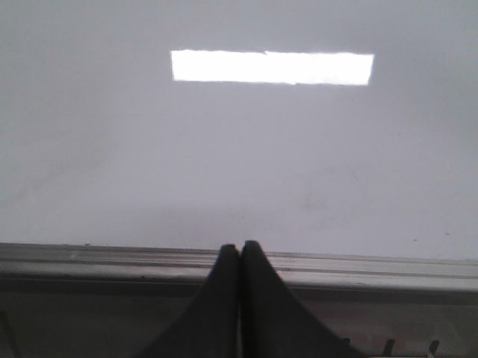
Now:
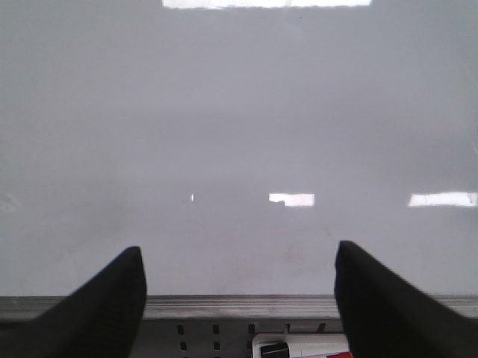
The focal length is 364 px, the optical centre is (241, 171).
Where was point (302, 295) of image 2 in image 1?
[326, 255]
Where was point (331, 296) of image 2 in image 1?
[363, 258]
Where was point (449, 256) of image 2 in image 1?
out of view
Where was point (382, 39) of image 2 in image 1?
out of view
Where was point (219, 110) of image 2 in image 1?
[229, 33]
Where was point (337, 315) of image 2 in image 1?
[372, 282]
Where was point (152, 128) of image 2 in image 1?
[152, 50]
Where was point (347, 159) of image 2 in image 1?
[376, 92]
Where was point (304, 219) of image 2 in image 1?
[326, 159]
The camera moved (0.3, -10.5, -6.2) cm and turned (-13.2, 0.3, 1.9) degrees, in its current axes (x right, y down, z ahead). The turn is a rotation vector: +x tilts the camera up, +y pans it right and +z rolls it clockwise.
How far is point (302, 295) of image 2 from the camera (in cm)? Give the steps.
Match in image 1: (326, 255)
Lens distortion: small
With the camera's turn undone = (326, 255) rotated by (13.2, -0.3, -1.9) degrees = (323, 167)
Disparity in y = 167 - 295 = -128 px
Pixels from centre = 167 - 171 = -4 px
Depth = (focal length * move down - pixels from centre * move ahead) / disparity = (364 * (-10.5) - (-4) * (-6.2)) / (-128) = (-3822 - 24.8) / (-128) = -3846.8 / (-128) = 30.1 cm
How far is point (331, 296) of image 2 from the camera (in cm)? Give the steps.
Match in image 1: (363, 258)
Lens distortion: small
With the camera's turn undone = (363, 258) rotated by (13.2, -0.3, -1.9) degrees = (359, 169)
Disparity in y = 169 - 296 = -127 px
Pixels from centre = 169 - 171 = -2 px
Depth = (focal length * move down - pixels from centre * move ahead) / disparity = (364 * (-10.5) - (-2) * (-6.2)) / (-127) = (-3822 - 12.4) / (-127) = -3834.4 / (-127) = 30.2 cm
